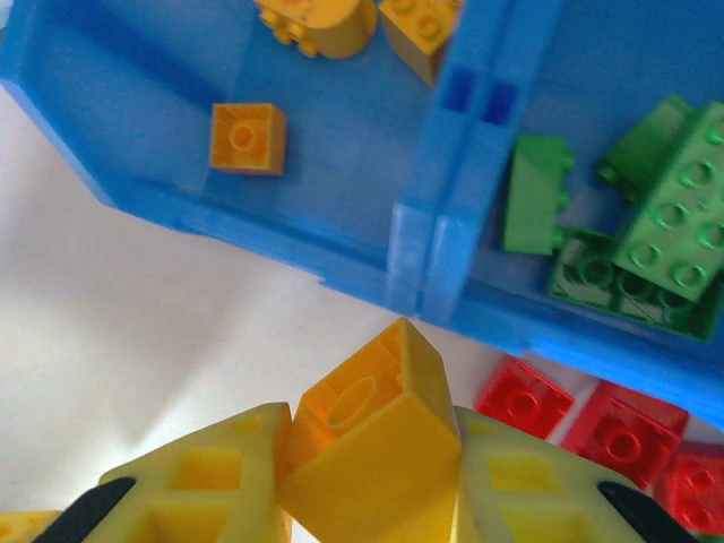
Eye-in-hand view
- Using clock directions with 12 straight ahead, is the blue tray at (619,53) nearer 9 o'clock or 3 o'clock for someone behind the camera facing the same way?
- 3 o'clock.
- If this scene were split into depth-ordered layers for compositing, would the layer for the yellow brick at (373,453) sit above the layer for the green brick at (541,158)?
- Yes.
- Which direction, right or left, would the yellow brick at (373,453) need to go to end up on the other side of the green brick at (541,158) as seen by the camera?
- Right.
- If the yellow brick at (373,453) were turned to face away from the green brick at (541,158), which way would it face in the image, left or right?
- Left.
